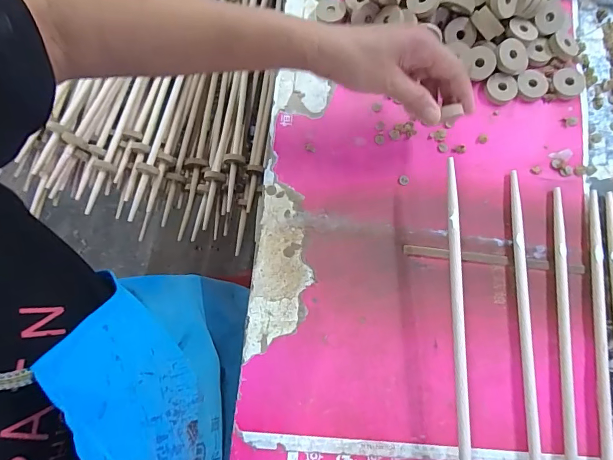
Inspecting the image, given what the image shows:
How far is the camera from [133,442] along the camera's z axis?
0.212 m

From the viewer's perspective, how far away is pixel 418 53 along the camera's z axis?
0.318 meters

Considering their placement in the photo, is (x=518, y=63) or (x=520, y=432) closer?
(x=520, y=432)

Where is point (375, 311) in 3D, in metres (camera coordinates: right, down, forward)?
(0.072, 0.083, 0.389)

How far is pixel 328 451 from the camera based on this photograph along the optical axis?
364 mm

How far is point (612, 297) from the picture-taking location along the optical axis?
0.375 m

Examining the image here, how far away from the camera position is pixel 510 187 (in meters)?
0.396

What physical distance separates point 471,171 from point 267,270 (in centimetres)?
24.4

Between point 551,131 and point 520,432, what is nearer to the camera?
point 520,432

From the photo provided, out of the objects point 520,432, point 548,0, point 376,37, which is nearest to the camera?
point 376,37

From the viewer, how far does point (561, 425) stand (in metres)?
0.357

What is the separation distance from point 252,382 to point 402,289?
6.84 inches

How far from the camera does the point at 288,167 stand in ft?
1.379

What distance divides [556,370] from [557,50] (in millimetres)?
351

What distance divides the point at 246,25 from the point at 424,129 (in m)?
0.218

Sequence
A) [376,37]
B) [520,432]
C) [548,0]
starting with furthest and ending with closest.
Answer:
[548,0] > [520,432] > [376,37]

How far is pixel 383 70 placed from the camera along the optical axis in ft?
1.049

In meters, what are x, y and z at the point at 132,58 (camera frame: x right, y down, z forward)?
(-0.139, -0.138, 0.316)

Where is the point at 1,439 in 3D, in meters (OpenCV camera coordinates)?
(-0.143, 0.099, 0.193)

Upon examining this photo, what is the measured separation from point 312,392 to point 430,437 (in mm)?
119

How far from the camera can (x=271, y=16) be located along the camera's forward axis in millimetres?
306

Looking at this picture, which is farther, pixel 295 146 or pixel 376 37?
pixel 295 146

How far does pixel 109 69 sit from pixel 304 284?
10.18 inches
